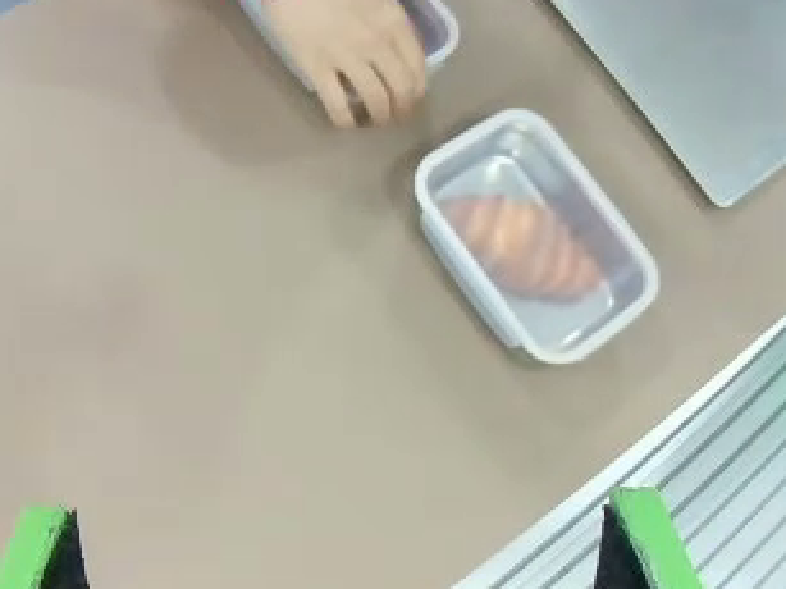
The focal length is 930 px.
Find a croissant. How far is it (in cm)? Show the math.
Position in the image: (523, 244)
Opposite edges: (484, 197), (569, 299)
Apparent span = sqrt((569 - 484)**2 + (299 - 197)**2) = 133 px
Physical span ~ 10.9 cm
Distance from the camera = focal length * physical span / apparent span = 930 * 10.9 / 133 = 76.2 cm
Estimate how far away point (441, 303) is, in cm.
72.6
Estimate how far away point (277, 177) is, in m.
0.74
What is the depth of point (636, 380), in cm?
72.8
